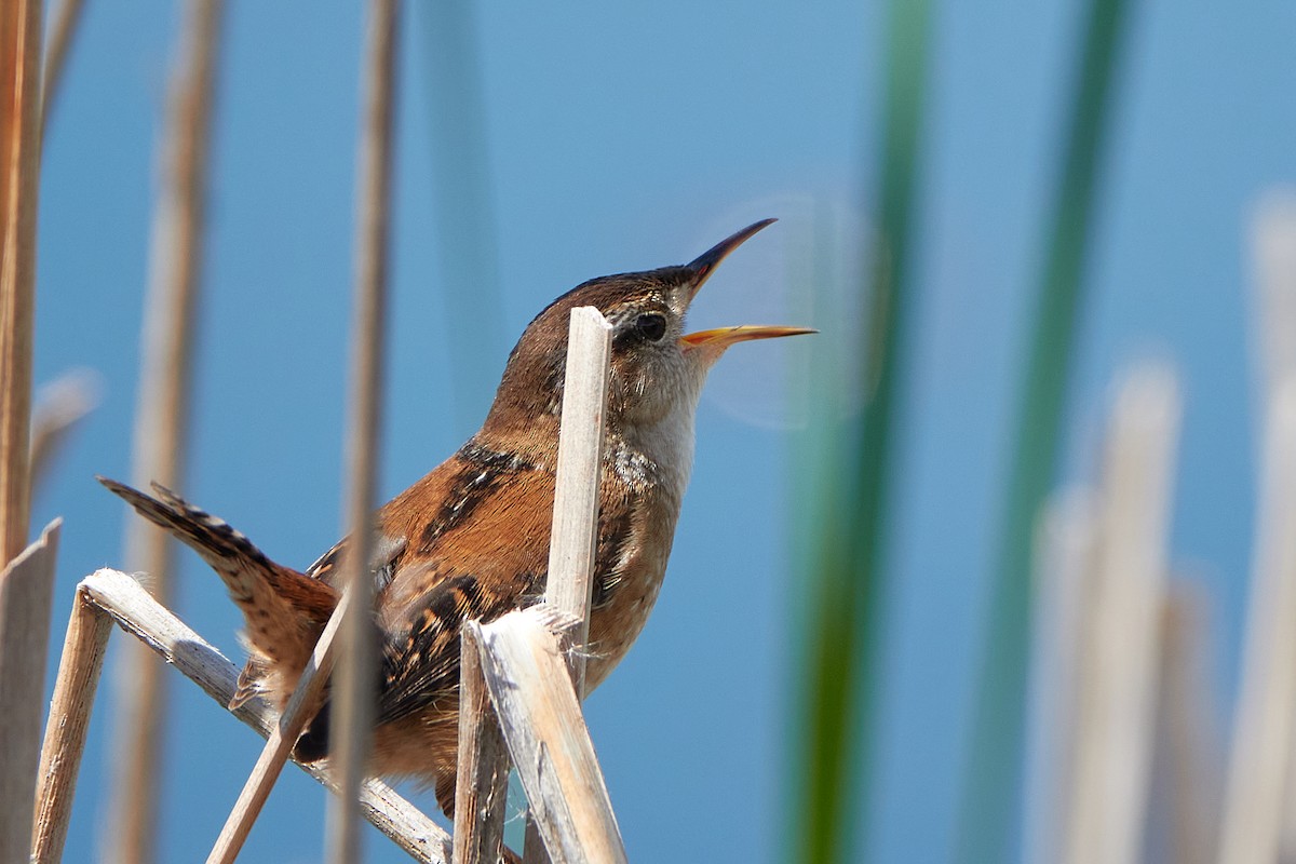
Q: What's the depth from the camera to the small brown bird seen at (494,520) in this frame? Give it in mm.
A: 270
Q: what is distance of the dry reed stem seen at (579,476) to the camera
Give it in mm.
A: 206
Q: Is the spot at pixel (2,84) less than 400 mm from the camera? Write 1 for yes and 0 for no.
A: 1
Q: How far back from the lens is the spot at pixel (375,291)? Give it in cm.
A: 17.6
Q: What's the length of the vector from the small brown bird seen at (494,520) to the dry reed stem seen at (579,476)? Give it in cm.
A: 6.6
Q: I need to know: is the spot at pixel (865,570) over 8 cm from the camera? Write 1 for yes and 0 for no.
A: 1
